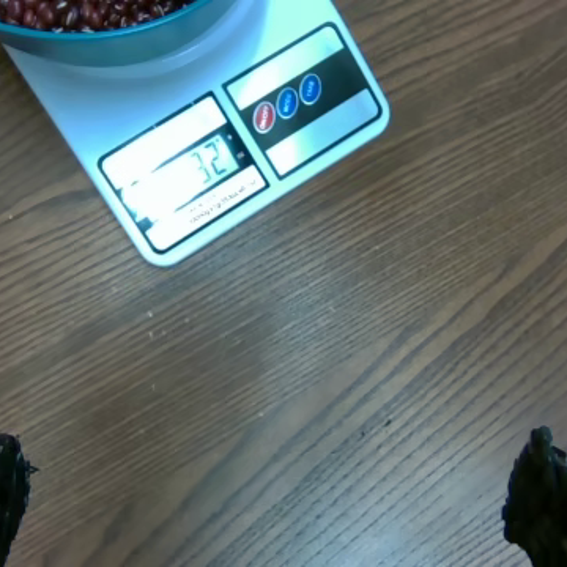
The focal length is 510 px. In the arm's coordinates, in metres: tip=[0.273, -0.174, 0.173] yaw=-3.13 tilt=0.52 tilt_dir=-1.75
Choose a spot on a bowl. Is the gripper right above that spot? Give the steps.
Bowl: pixel (129, 46)
Where the gripper would land: (236, 363)
Error right in the image: about -0.048 m
Error up in the image: about 0.136 m
Image right, in the arm's axes = (cos(yaw), sin(yaw)) = (cos(-3.13), sin(-3.13)) = (-1.000, -0.012)
Image up, in the arm's axes = (-sin(yaw), cos(yaw)) = (0.012, -1.000)
Move = error right * image right + error up * image up = -0.048 * (-1.000, -0.012) + 0.136 * (0.012, -1.000) = (0.050, -0.135) m
Target = tip + move = (0.273, -0.174) + (0.050, -0.135) = (0.323, -0.309) m
Length of the move = sqrt(0.050^2 + (-0.135)^2) = 0.144 m
Lined up (within 0.02 m)? 0.144 >= 0.02, so no
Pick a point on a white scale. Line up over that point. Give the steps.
White scale: pixel (200, 128)
Where the gripper would land: (236, 363)
Error right in the image: about -0.022 m
Error up in the image: about 0.119 m
Image right, in the arm's axes = (cos(yaw), sin(yaw)) = (cos(-3.13), sin(-3.13)) = (-1.000, -0.012)
Image up, in the arm's axes = (-sin(yaw), cos(yaw)) = (0.012, -1.000)
Move = error right * image right + error up * image up = -0.022 * (-1.000, -0.012) + 0.119 * (0.012, -1.000) = (0.023, -0.119) m
Target = tip + move = (0.273, -0.174) + (0.023, -0.119) = (0.296, -0.293) m
Length of the move = sqrt(0.023^2 + (-0.119)^2) = 0.121 m
Lined up before the move (within 0.02 m)? 0.121 >= 0.02, so no
